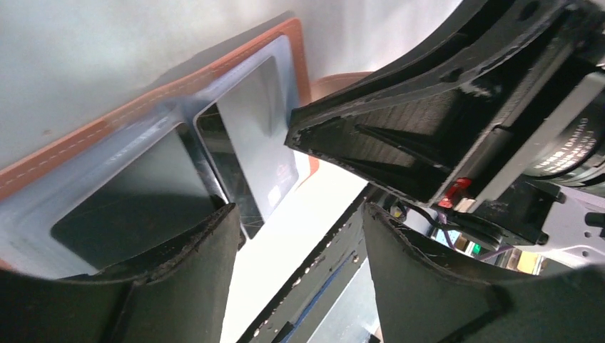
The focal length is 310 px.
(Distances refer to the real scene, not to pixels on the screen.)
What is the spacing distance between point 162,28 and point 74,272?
0.282 ft

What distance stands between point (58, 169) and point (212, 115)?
0.175 ft

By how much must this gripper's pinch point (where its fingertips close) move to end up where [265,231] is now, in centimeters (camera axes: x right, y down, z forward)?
(-2.5, 2.2, 5.8)

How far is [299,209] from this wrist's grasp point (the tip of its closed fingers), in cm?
8.4

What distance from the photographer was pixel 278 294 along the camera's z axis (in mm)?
260

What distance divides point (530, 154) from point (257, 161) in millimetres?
126

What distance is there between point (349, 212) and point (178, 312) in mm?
254

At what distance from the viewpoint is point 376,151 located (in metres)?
0.156

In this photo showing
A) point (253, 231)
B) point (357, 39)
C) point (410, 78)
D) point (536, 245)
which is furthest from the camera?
point (536, 245)

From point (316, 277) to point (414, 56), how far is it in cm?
23.0

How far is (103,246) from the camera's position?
100 millimetres

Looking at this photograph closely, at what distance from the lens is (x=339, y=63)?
0.201 metres

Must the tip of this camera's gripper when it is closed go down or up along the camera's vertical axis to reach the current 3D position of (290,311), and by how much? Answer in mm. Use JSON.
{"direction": "down", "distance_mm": 113}

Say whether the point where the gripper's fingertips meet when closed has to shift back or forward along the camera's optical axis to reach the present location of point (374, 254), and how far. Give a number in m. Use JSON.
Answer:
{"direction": "back", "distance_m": 0.027}

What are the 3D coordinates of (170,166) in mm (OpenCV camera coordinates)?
(-50, -2, 113)

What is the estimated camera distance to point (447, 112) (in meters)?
0.142

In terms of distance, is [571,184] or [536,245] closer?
[571,184]

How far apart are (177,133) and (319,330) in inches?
13.63

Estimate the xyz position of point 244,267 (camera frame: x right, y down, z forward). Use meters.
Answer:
(-0.040, 0.063, 0.205)

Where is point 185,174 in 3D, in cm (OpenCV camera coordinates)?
(-4.7, 0.0, 12.0)

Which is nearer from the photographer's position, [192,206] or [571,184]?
[192,206]

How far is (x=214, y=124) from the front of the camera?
0.124 meters

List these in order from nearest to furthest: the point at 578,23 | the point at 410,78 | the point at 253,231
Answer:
the point at 578,23 < the point at 410,78 < the point at 253,231

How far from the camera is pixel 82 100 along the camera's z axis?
9.6cm

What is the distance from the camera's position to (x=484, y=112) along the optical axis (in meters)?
0.133

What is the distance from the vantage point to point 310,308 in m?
0.321

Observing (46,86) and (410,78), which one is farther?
(410,78)
